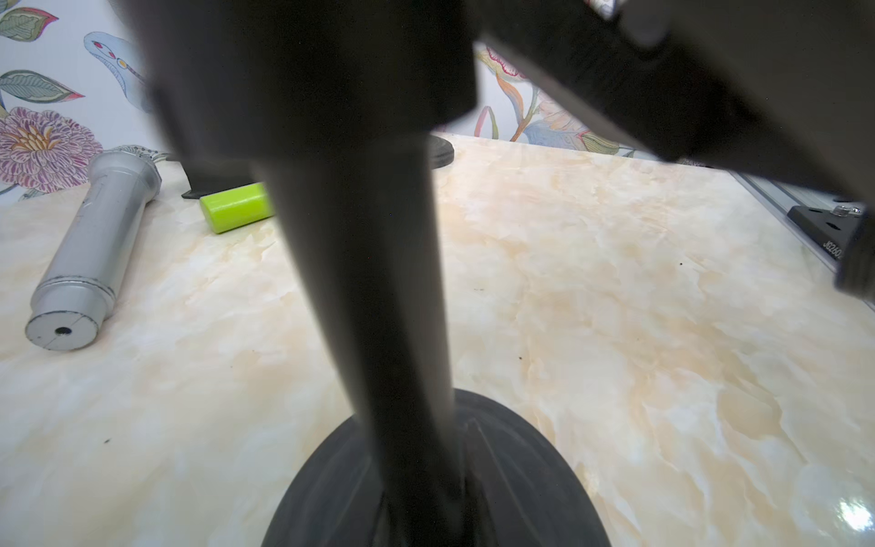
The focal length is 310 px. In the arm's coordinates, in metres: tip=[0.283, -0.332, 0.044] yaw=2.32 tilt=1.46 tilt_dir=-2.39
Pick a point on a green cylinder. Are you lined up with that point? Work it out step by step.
Green cylinder: at (232, 208)
Where the gripper would land if it went straight down: (430, 501)
Gap right in the image ≈ -0.170 m
Gap up in the image ≈ 0.190 m
Image right, in the arm's axes = (cos(yaw), sin(yaw)) = (cos(2.32), sin(2.32)) = (-0.681, 0.732)
Image up, in the arm's axes = (-sin(yaw), cos(yaw)) = (-0.732, -0.681)
Move = gap right × image right + gap up × image up = -0.170 × (-0.681, 0.732) + 0.190 × (-0.732, -0.681) = (-0.023, -0.254) m
Goal = tip + move = (0.283, -0.332) + (-0.023, -0.254) = (0.260, -0.586) m
Length of the move = √((-0.023)² + (-0.254)²) = 0.255 m
Lined up (within 0.02 m)? 0.255 ≥ 0.02, so no
